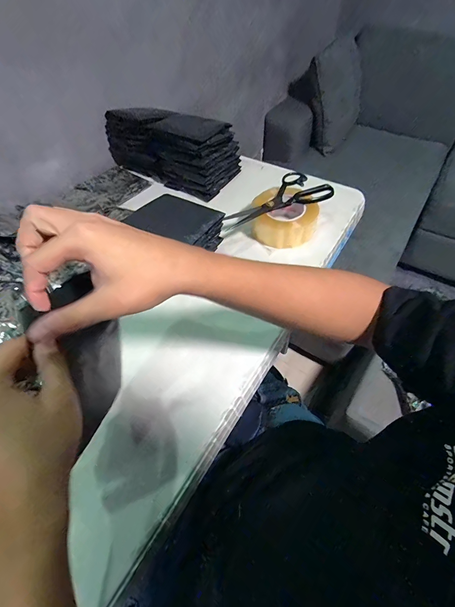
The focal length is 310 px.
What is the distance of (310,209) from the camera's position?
0.59 metres

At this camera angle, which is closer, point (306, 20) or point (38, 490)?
point (38, 490)

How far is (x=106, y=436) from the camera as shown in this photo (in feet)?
1.33

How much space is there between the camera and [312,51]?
3.875 feet

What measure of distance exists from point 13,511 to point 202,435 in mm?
238

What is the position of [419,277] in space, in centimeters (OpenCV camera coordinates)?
(88.4, -12.1, 140.7)

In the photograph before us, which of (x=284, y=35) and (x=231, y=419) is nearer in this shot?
(x=231, y=419)

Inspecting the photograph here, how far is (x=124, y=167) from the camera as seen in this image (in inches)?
31.02

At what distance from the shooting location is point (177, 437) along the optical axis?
0.41 m

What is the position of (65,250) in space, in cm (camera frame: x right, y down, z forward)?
(-12.3, -4.0, 23.3)

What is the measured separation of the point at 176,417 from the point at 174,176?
1.789ft

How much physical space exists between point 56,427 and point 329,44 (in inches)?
58.80

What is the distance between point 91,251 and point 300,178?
0.53 metres

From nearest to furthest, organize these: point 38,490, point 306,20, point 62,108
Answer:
point 38,490
point 62,108
point 306,20

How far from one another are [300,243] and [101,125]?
1.888 feet

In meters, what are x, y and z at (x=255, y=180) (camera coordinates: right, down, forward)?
(0.073, -0.318, 0.788)

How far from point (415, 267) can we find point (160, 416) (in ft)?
4.82

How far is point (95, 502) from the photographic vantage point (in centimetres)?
36.4

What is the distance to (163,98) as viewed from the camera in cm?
117.2

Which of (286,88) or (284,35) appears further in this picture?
(286,88)

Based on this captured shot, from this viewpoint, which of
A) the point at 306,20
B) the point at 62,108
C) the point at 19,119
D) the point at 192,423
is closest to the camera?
the point at 192,423

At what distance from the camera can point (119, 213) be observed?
65.5 cm

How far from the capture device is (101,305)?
23.5cm
